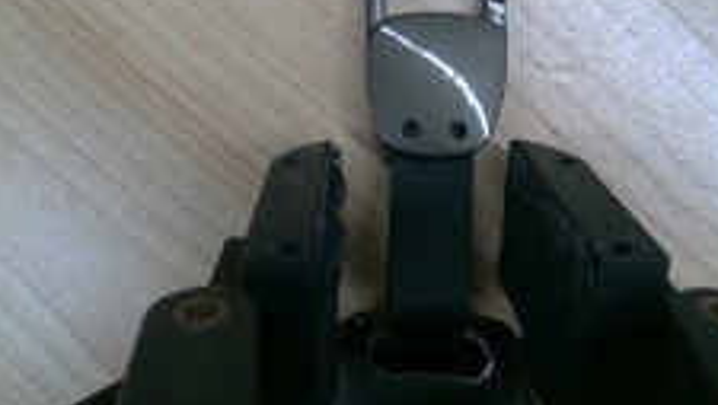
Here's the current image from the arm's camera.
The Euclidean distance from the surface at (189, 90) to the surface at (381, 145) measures 3.3 centimetres.
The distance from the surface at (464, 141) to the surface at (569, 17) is 2.8 centimetres.
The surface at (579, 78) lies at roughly 10.8 centimetres from the camera.
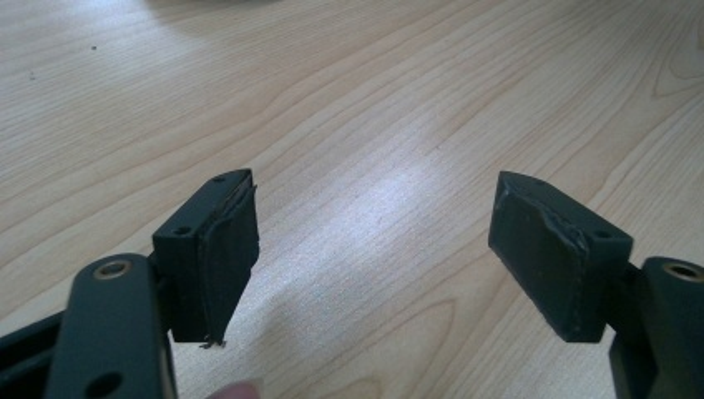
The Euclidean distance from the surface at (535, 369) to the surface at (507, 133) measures 10.9 centimetres.
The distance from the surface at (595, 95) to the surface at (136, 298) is 23.5 centimetres.
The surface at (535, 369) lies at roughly 12.4 centimetres from the camera.
